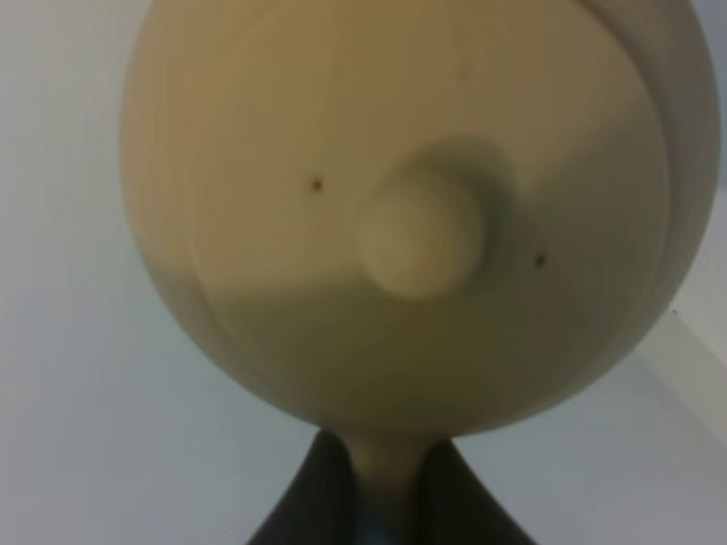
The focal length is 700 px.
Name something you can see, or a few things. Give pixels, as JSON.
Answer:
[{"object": "lid knob", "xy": [423, 234]}]

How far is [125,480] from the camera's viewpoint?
0.241 metres

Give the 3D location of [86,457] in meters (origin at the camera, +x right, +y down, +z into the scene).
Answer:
(-0.093, 0.062, 0.237)

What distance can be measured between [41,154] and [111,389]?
0.078 metres

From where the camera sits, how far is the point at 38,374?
22.9cm

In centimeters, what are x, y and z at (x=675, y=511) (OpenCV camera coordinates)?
(11.2, 8.6, 25.4)

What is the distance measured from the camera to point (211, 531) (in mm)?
252

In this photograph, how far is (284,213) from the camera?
0.091 meters

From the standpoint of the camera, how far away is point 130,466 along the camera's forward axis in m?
0.239

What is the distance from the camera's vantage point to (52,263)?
0.218 m

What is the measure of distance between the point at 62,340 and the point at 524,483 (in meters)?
0.165

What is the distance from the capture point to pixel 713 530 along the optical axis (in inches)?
10.06

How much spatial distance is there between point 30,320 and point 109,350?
0.026 meters

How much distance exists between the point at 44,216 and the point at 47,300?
2.7 cm

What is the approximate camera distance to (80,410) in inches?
9.18
